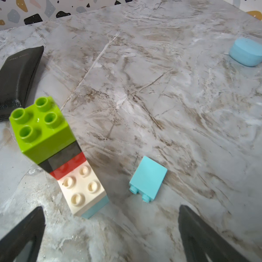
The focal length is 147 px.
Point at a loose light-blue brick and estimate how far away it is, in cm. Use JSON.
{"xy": [148, 179], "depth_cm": 17.2}
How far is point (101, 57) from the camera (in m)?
0.323
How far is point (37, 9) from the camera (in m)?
0.474
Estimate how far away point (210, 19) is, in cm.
37.7
